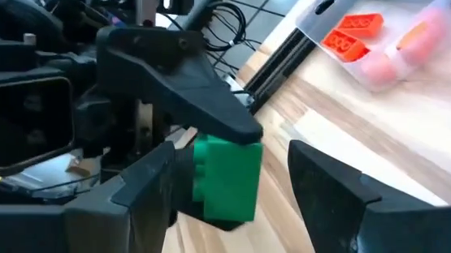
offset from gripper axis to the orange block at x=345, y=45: 21 cm to the right, 1 cm up
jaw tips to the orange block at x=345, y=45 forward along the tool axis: 33 cm
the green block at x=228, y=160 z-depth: 9 cm
